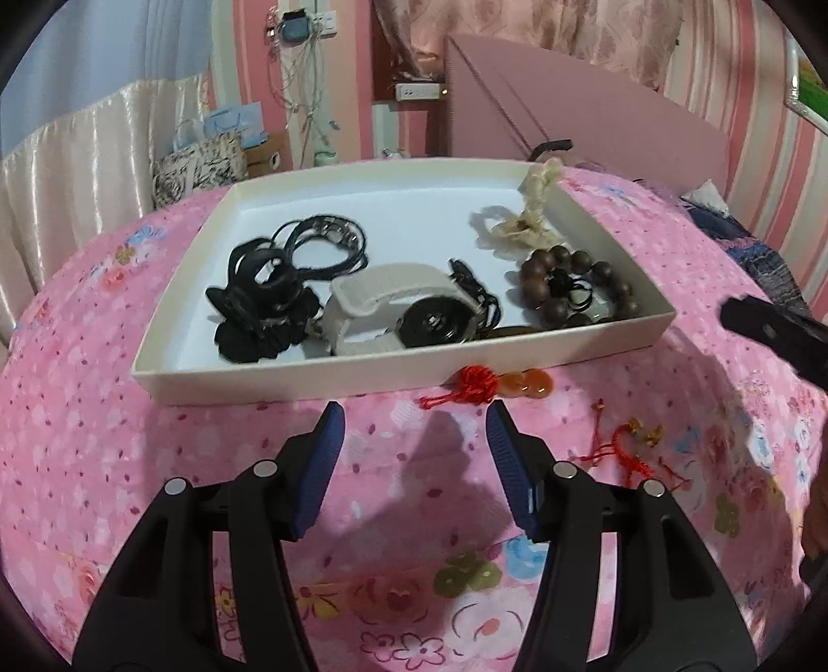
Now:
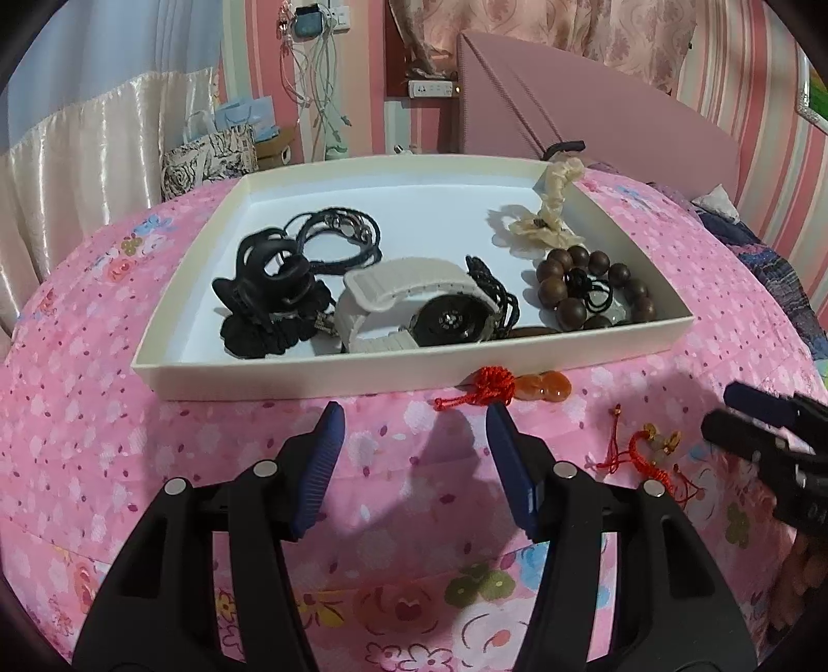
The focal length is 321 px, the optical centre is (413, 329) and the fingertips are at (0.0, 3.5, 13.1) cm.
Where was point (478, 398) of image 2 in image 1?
[462, 396]
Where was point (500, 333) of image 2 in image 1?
[482, 333]
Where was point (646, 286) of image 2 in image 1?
[629, 284]
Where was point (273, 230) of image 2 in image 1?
[262, 240]
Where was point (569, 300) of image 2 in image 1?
[551, 300]
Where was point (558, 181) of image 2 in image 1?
[538, 183]
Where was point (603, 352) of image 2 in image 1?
[585, 349]
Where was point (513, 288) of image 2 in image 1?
[496, 289]
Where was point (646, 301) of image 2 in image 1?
[628, 298]
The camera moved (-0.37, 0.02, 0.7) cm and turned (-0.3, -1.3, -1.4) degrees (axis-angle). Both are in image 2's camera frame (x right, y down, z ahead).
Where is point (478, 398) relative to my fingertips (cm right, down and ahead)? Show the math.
Match in image 1: (462, 396)
Lens distortion: too large to triangulate
Depth by eye ≈ 14.1 cm
Right of the camera ≈ 3.0 cm
Down from the camera ≈ 3.1 cm
From the fingertips = (right, down, depth) - fingertips = (3.0, 3.1, 14.1) - (0.0, 3.5, 13.1) = (3.0, -0.4, 1.0) cm
Would the fingertips close on that exact spot? maybe
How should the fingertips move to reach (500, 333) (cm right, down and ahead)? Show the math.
Match in image 1: (482, 333)
Lens distortion: too large to triangulate
Depth by eye ≈ 15.9 cm
Right of the camera = (x - centre x) × depth / focal length = (500 - 413) × 15.9 / 321 = 4.3 cm
Down from the camera = (y - centre y) × depth / focal length = (333 - 329) × 15.9 / 321 = 0.2 cm
From the fingertips = (right, down, depth) - fingertips = (4.3, 0.2, 15.9) - (0.0, 3.5, 13.1) = (4.3, -3.3, 2.8) cm
Would the fingertips close on that exact spot? no
